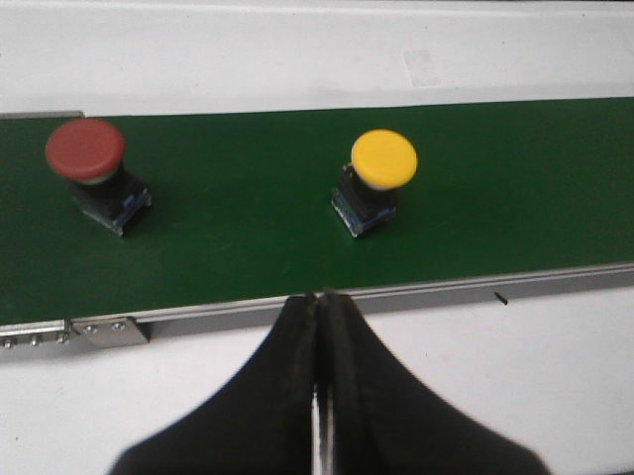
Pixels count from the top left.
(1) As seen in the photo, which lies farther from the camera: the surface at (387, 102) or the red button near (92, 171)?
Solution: The surface at (387, 102) is farther.
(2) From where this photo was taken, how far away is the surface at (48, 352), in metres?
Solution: Maybe 0.340m.
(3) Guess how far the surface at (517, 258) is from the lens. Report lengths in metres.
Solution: Looks like 0.337m.
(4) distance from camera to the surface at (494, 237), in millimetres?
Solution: Around 343mm.
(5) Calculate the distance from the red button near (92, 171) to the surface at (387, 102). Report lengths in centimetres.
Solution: About 30.4cm apart.
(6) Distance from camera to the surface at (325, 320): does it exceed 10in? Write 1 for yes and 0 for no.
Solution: 0
